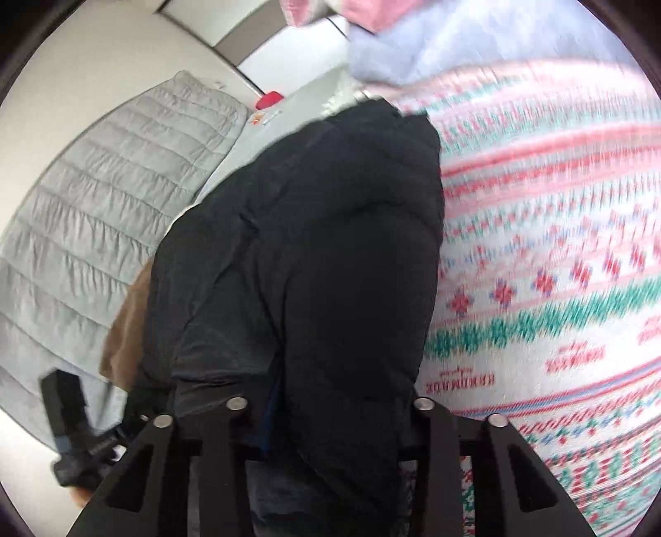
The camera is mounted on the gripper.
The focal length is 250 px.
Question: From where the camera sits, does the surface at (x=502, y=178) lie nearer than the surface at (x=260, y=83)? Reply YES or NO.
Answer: YES

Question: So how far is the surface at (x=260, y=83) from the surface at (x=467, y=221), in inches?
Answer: 89.9in

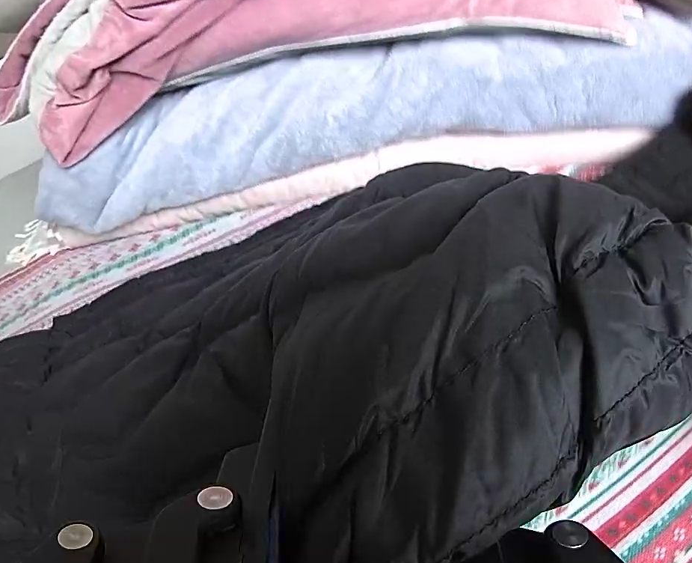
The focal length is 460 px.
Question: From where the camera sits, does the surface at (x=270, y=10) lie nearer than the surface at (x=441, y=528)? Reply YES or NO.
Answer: NO

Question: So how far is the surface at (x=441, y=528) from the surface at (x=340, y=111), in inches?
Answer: 18.4in

